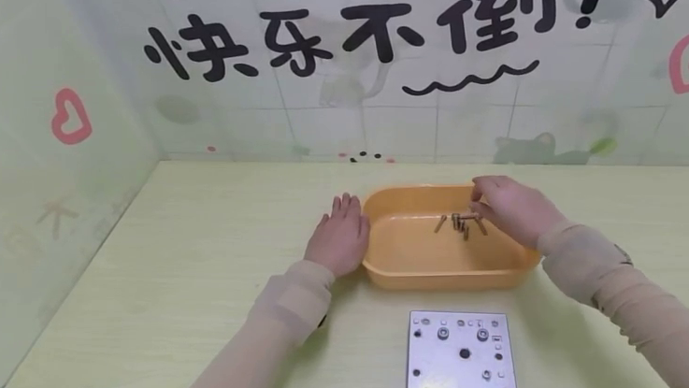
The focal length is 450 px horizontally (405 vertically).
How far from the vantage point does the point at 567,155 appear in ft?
2.40

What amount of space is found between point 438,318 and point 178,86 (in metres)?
0.53

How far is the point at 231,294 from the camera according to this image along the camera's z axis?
63.0cm

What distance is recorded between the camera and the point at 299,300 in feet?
1.61

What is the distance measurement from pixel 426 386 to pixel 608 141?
511mm

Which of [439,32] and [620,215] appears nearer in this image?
[439,32]

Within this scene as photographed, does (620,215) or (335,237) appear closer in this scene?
(335,237)

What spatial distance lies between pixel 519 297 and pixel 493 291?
0.112ft

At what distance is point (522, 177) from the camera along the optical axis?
2.477ft

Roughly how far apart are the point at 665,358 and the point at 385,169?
506 mm

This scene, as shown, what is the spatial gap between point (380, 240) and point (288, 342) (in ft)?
0.75

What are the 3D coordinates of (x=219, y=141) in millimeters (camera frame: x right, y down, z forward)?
(-215, -102, 809)

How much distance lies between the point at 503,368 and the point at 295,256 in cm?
30.4

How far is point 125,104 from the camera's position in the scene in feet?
2.30

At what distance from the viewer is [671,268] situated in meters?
0.57

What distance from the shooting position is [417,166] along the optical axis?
2.565ft

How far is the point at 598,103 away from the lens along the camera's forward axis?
2.070 ft

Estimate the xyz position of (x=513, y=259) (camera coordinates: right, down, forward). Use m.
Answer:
(0.235, 0.101, 0.615)

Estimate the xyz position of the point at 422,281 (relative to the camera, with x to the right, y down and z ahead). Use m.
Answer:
(0.104, 0.127, 0.601)

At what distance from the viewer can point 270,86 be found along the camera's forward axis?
2.236 feet

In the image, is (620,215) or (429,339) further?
(620,215)
